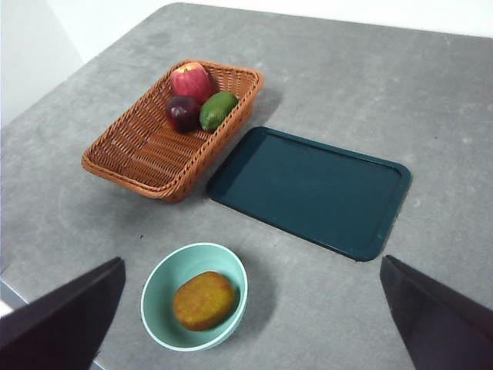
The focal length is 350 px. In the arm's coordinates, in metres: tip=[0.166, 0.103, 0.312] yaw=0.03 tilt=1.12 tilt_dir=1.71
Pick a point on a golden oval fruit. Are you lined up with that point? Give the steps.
Golden oval fruit: pixel (203, 300)
Spot straight below the gripper: below the picture
Gap right in the picture ≈ -0.112 m
Gap up in the picture ≈ 0.104 m
Picture right, in the arm's axes = (cos(yaw), sin(yaw)) = (cos(0.03), sin(0.03)) = (1.000, 0.030)
Picture up, in the arm's axes = (-sin(yaw), cos(yaw)) = (-0.030, 1.000)
Move = gap right × picture right + gap up × picture up = -0.112 × (1.000, 0.030) + 0.104 × (-0.030, 1.000) = (-0.115, 0.101) m
Goal = tip + move = (0.166, 0.103) + (-0.115, 0.101) = (0.051, 0.204) m
Distance to move = √((-0.115)² + 0.101²) = 0.153 m
Lined up (within 0.02 m)? 0.153 ≥ 0.02, so no
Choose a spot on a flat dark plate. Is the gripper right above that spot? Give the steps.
Flat dark plate: pixel (311, 190)
Spot straight below the gripper: below the picture
Gap right in the picture ≈ 0.024 m
Gap up in the picture ≈ 0.267 m
Picture right, in the arm's axes = (cos(yaw), sin(yaw)) = (cos(0.03), sin(0.03)) = (1.000, 0.030)
Picture up, in the arm's axes = (-sin(yaw), cos(yaw)) = (-0.030, 1.000)
Move = gap right × picture right + gap up × picture up = 0.024 × (1.000, 0.030) + 0.267 × (-0.030, 1.000) = (0.016, 0.268) m
Goal = tip + move = (0.166, 0.103) + (0.016, 0.268) = (0.182, 0.371) m
Distance to move = √(0.016² + 0.268²) = 0.268 m
Lined up (within 0.02 m)? 0.268 ≥ 0.02, so no
